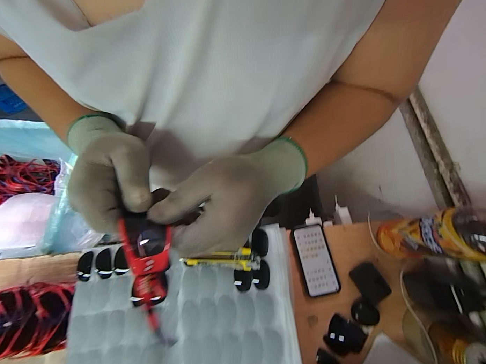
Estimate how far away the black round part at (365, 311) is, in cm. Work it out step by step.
Edges: (350, 311), (379, 311)
Real size across the line of sight ≈ 6.3 cm
Size in the image = 379 − 350 = 29 px
Focal length ≈ 210 px
Distance = focal length × real size ÷ size in the image = 210 × 6.3 ÷ 29 = 45.6 cm
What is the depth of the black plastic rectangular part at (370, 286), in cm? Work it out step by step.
Edges: (356, 265), (382, 300)
Real size across the line of sight ≈ 10.1 cm
Size in the image = √((382 − 356)² + (300 − 265)²) = 44 px
Distance = focal length × real size ÷ size in the image = 210 × 10.1 ÷ 44 = 48.2 cm
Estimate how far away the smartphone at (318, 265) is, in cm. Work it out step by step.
Edges: (305, 224), (325, 295)
Real size across the line of sight ≈ 17.8 cm
Size in the image = √((325 − 305)² + (295 − 224)²) = 74 px
Distance = focal length × real size ÷ size in the image = 210 × 17.8 ÷ 74 = 50.5 cm
